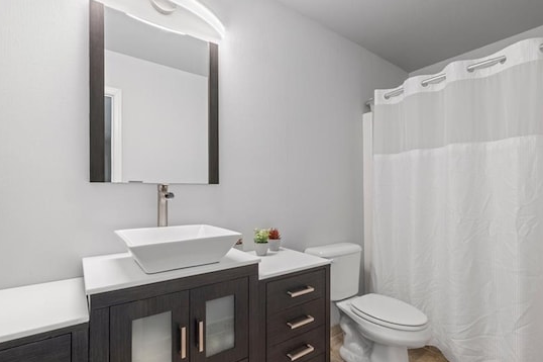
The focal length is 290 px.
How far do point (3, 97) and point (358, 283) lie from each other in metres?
2.34

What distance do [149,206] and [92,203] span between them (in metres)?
0.25

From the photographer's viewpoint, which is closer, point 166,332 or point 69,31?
point 166,332

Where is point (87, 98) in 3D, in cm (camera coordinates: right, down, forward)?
(-83, -37, 138)

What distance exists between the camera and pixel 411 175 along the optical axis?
216 cm

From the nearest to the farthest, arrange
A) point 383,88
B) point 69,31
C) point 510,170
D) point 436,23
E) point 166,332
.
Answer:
point 166,332 → point 69,31 → point 510,170 → point 436,23 → point 383,88

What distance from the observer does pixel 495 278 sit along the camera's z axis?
1.70 metres

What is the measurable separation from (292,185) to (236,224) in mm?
519

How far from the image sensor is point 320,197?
226cm

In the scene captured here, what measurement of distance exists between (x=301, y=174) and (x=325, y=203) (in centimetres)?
34

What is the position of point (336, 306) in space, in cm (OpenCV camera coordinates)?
(51, 99, 223)

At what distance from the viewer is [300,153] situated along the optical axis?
7.03ft

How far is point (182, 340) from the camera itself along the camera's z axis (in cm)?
108

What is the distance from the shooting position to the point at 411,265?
6.95 feet

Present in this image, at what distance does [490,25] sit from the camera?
7.24 feet

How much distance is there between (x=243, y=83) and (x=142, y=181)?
0.86 metres

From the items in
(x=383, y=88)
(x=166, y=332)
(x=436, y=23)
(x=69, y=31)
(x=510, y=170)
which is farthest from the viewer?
(x=383, y=88)

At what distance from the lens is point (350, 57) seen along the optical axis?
252 centimetres

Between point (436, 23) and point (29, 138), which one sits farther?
point (436, 23)

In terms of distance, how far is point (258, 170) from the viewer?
1.92 m

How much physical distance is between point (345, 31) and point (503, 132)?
1390 mm

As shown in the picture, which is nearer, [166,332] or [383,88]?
[166,332]

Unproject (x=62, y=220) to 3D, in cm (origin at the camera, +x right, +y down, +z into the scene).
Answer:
(-90, 17, 130)
